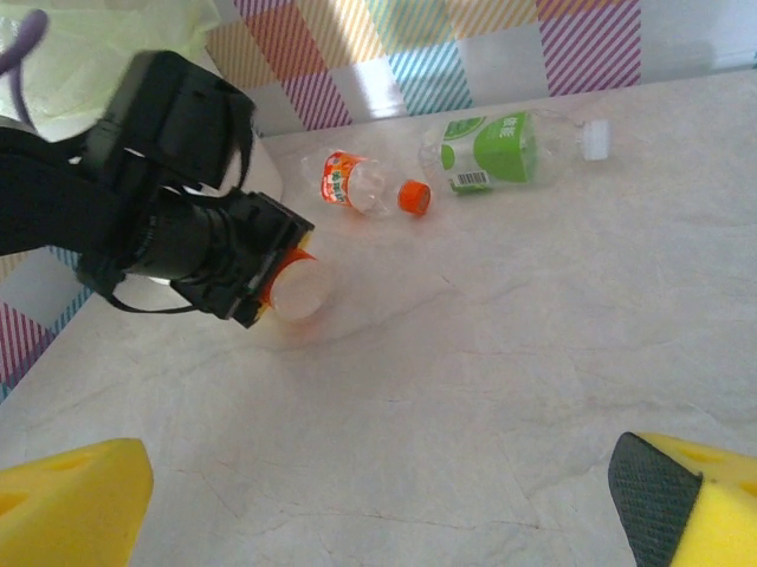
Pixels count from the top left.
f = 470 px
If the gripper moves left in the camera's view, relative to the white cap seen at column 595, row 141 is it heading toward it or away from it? away from it
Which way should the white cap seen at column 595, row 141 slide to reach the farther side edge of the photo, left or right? left
